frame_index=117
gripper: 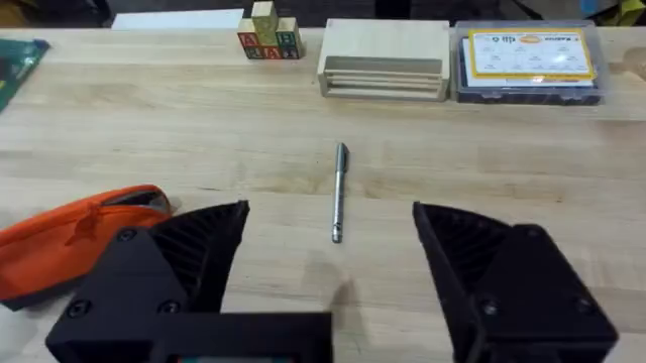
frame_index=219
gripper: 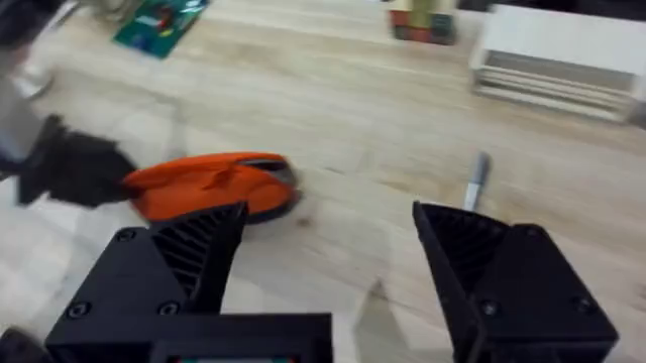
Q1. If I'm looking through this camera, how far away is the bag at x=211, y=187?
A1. 45.4 centimetres

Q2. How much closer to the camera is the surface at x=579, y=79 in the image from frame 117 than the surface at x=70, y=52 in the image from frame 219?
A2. 30.0 centimetres

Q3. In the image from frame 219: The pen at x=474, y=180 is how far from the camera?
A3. 45.0 centimetres

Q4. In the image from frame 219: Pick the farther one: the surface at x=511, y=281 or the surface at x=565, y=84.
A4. The surface at x=565, y=84

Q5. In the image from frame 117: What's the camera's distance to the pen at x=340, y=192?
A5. 49.0 centimetres

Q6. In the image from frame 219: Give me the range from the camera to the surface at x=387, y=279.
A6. 43.8 centimetres

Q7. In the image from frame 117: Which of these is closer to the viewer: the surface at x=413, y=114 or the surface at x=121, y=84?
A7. The surface at x=413, y=114

